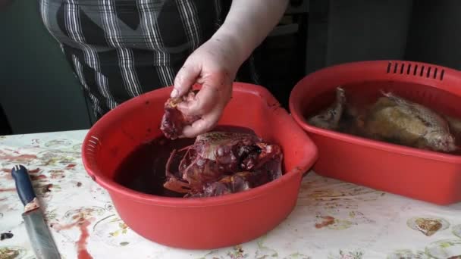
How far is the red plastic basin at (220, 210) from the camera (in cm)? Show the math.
Edges: (82, 156), (316, 156)
Actual size ≈ 32.2 cm
Size in pixels = 316 − 82 = 234 px
Focal length ≈ 450 px
Distance = focal length × actual size ÷ size in pixels = 450 × 32.2 ÷ 234 = 61.9 cm
